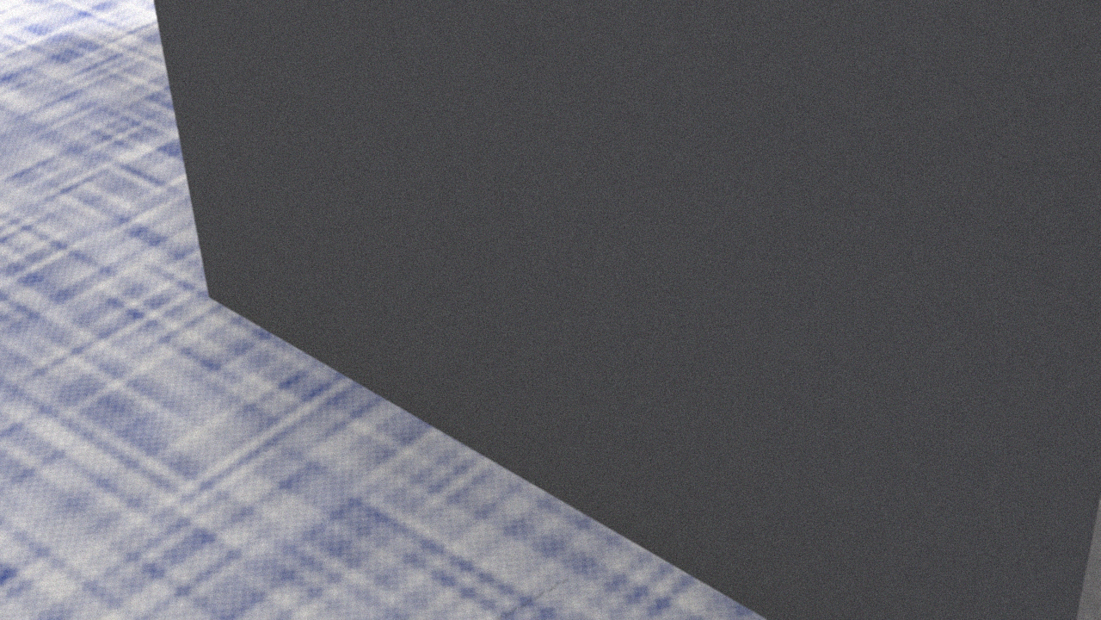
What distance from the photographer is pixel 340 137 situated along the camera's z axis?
0.385 m

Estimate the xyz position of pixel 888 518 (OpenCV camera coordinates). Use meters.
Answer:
(0.064, 0.040, 0.315)

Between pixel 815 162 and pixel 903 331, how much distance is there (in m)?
0.034

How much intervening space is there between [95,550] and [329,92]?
0.118m

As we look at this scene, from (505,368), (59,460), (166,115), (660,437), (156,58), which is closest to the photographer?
(660,437)

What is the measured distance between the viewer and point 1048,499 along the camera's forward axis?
0.935ft

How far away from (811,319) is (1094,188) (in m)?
0.067

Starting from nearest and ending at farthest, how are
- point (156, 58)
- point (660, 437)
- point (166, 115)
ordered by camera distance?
1. point (660, 437)
2. point (166, 115)
3. point (156, 58)

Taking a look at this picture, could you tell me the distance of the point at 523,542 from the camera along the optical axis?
378 mm

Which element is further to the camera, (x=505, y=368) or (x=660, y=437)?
(x=505, y=368)

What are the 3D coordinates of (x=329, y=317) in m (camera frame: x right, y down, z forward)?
(-0.057, 0.002, 0.425)

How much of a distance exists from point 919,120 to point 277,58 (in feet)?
0.576

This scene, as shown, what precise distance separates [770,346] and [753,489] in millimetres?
37

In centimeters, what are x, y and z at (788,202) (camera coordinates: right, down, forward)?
(4.3, -1.9, 29.6)

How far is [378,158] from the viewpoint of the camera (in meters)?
0.378

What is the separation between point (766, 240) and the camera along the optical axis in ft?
0.998

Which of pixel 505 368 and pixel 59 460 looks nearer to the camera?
pixel 505 368

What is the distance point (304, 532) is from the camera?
0.384 m

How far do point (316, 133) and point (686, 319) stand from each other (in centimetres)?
11.2

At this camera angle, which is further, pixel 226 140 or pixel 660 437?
pixel 226 140

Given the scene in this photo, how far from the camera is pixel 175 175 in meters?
0.525

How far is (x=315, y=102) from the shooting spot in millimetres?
386

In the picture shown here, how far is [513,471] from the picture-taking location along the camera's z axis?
1.305 ft
